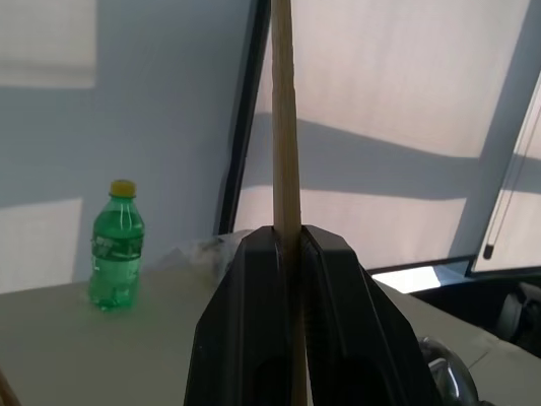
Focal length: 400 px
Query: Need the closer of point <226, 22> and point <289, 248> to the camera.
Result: point <289, 248>
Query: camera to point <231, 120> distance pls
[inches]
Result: about 35.5in
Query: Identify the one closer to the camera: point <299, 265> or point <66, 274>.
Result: point <299, 265>
